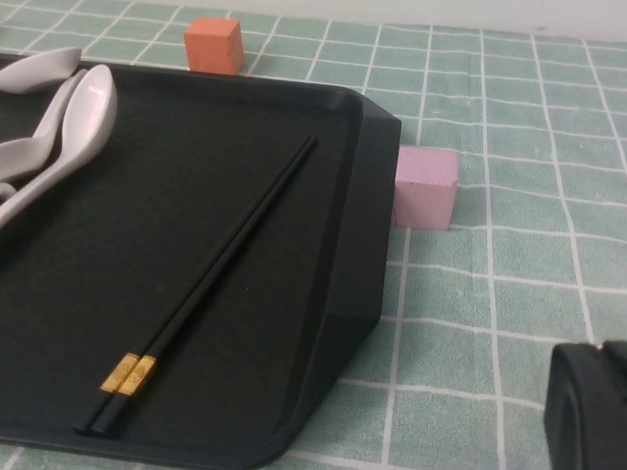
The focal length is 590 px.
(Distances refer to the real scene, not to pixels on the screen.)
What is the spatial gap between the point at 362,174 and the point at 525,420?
0.503 feet

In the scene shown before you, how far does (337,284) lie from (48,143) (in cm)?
21.7

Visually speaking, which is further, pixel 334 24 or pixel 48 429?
pixel 334 24

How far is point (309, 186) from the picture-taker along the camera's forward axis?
0.368 metres

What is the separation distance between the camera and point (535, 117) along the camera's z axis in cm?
43.6

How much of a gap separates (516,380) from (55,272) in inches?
9.26

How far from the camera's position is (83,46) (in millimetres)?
513

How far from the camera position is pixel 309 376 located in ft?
0.808

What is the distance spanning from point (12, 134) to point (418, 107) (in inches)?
11.01

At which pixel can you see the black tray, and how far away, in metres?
(346, 261), 0.278 metres

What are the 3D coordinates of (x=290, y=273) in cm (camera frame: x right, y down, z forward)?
(-1.2, 2.1, 31.3)

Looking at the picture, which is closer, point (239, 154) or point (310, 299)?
point (310, 299)

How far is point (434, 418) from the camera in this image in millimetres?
251

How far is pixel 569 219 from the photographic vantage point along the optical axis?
13.69 inches

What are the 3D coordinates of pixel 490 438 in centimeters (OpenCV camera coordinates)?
(7.4, 8.6, 24.3)

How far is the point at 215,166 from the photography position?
382mm

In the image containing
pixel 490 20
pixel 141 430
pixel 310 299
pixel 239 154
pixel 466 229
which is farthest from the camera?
pixel 490 20

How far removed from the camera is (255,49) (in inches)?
20.25
